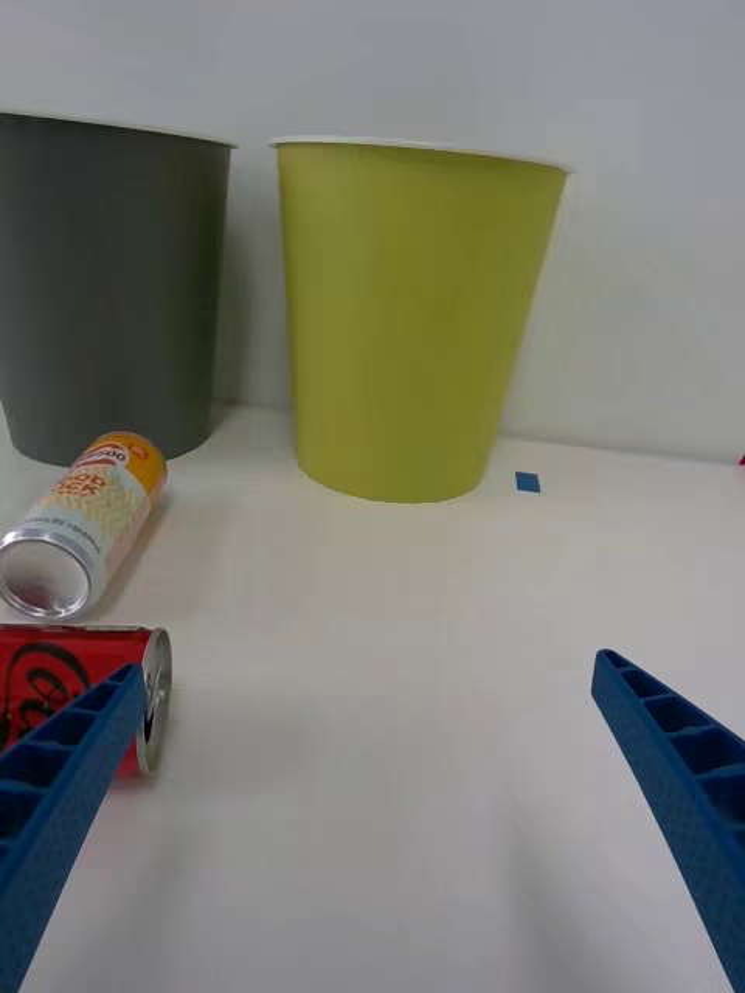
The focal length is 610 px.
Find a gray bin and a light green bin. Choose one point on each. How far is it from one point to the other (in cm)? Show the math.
Gray bin: pixel (109, 273), depth: about 39.0 cm
Light green bin: pixel (410, 304), depth: about 37.5 cm
Offset in the image plane: about 19.5 cm
Depth offset = 39.0 - 37.5 = 1.5 cm
Total distance = sqrt(offset in the image plane^2 + depth offset^2) = sqrt(19.5^2 + 1.5^2) = 19.6 cm
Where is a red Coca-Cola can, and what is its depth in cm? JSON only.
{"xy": [38, 674], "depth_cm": 20.4}
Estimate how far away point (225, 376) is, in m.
0.600
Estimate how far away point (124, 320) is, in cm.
41.1
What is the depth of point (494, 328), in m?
0.398
